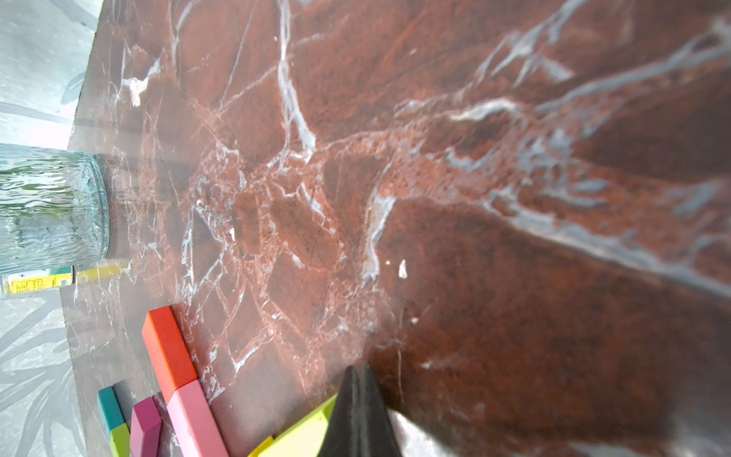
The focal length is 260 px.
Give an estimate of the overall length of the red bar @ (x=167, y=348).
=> close to 5.8cm
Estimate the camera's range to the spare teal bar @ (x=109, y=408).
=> I'd say 33.4cm.
